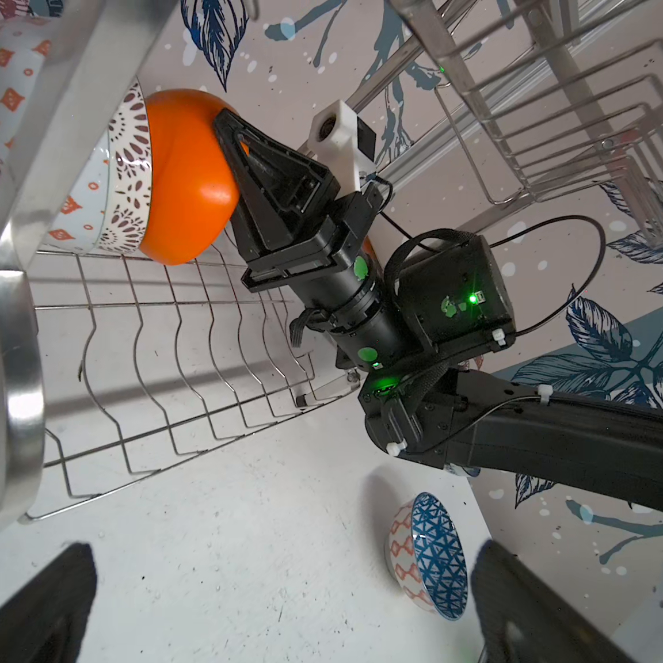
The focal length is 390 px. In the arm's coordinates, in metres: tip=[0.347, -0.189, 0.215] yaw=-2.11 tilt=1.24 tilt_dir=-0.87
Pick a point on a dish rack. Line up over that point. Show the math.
Dish rack: at (235, 394)
Going straight down, the gripper lands at: (23, 612)
Gap right in the image: about 0.127 m
Gap up in the image: about 0.169 m
Image right, in the arm's axes = (cos(yaw), sin(yaw)) = (cos(-2.11), sin(-2.11)) = (-0.513, -0.858)
Image up, in the arm's axes = (-sin(yaw), cos(yaw)) = (0.858, -0.513)
Move = gap right * image right + gap up * image up = 0.127 * (-0.513, -0.858) + 0.169 * (0.858, -0.513) = (0.080, -0.196) m
Target = tip + move = (0.347, -0.189) + (0.080, -0.196) = (0.427, -0.385) m
Length of the move = sqrt(0.080^2 + (-0.196)^2) = 0.212 m
Already lined up (within 0.02 m)? 0.212 >= 0.02, so no
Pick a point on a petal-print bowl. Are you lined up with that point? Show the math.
Petal-print bowl: at (105, 209)
Going straight down, the gripper lands at: (23, 612)
Gap right in the image: about -0.050 m (measured parallel to the ground, though from here the point appears right of the landing spot)
Gap up in the image: about 0.168 m
Image right, in the arm's axes = (cos(yaw), sin(yaw)) = (cos(-2.11), sin(-2.11)) = (-0.513, -0.858)
Image up, in the arm's axes = (-sin(yaw), cos(yaw)) = (0.858, -0.513)
Move = gap right * image right + gap up * image up = -0.050 * (-0.513, -0.858) + 0.168 * (0.858, -0.513) = (0.170, -0.043) m
Target = tip + move = (0.347, -0.189) + (0.170, -0.043) = (0.517, -0.232) m
Length of the move = sqrt(0.170^2 + (-0.043)^2) = 0.175 m
Lined up (within 0.02 m)? 0.175 >= 0.02, so no
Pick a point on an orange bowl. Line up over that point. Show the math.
Orange bowl: at (193, 202)
Going straight down, the gripper lands at: (23, 612)
Gap right in the image: about -0.011 m (measured parallel to the ground, though from here the point appears right of the landing spot)
Gap up in the image: about 0.184 m
Image right, in the arm's axes = (cos(yaw), sin(yaw)) = (cos(-2.11), sin(-2.11)) = (-0.513, -0.858)
Image up, in the arm's axes = (-sin(yaw), cos(yaw)) = (0.858, -0.513)
Move = gap right * image right + gap up * image up = -0.011 * (-0.513, -0.858) + 0.184 * (0.858, -0.513) = (0.164, -0.085) m
Target = tip + move = (0.347, -0.189) + (0.164, -0.085) = (0.511, -0.274) m
Length of the move = sqrt(0.164^2 + (-0.085)^2) = 0.185 m
Already lined up (within 0.02 m)? 0.185 >= 0.02, so no
